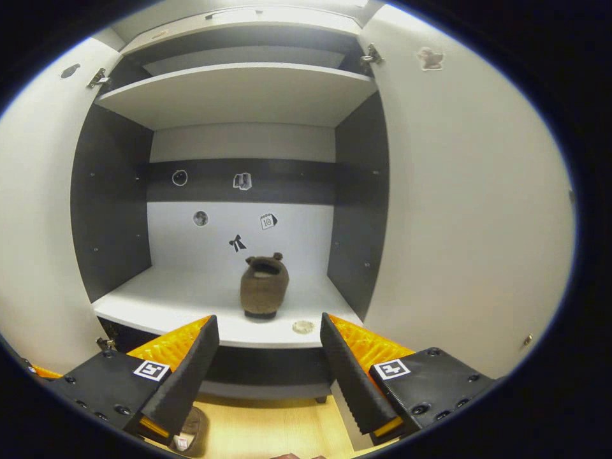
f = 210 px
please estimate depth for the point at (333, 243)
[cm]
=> around 50.3 centimetres
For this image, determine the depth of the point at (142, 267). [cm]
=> around 38.7 centimetres
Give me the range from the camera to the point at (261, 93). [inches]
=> around 11.8 inches
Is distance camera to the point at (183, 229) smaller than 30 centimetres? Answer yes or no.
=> no
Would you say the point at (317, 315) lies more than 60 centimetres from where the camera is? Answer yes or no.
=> no
